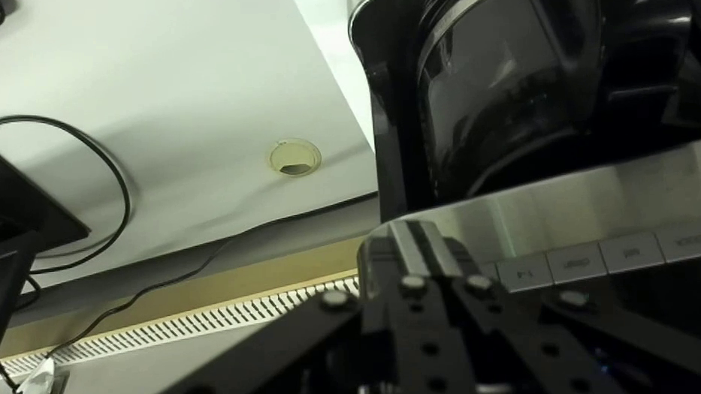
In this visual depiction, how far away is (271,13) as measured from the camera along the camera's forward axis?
22.60 inches

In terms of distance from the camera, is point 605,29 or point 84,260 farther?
point 84,260

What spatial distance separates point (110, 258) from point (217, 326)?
26.5cm

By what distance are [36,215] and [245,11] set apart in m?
0.477

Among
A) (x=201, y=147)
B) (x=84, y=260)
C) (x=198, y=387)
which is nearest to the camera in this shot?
(x=198, y=387)

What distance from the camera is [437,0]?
0.357 m

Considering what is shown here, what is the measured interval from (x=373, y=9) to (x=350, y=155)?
373 millimetres

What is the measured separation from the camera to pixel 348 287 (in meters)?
0.687

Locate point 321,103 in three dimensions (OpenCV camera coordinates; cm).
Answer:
(-3.6, -11.3, 66.7)

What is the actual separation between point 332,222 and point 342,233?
0.090ft

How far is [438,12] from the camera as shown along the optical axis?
35.4 centimetres

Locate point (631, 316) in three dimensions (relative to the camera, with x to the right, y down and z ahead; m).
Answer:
(0.059, 0.025, 0.121)

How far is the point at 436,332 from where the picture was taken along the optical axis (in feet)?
0.343

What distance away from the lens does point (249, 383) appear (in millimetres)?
94

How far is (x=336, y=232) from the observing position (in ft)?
2.588

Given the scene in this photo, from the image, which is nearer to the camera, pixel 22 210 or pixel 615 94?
pixel 615 94

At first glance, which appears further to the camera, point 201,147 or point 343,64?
point 201,147

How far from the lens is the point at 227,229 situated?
85.2cm

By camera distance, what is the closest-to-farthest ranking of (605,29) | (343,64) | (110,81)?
1. (605,29)
2. (343,64)
3. (110,81)

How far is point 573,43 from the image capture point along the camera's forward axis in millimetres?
239

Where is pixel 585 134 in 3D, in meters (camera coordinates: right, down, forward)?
(0.100, -0.027, 0.243)

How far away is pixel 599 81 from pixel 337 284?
0.513 metres

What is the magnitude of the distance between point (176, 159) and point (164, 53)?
0.169 m
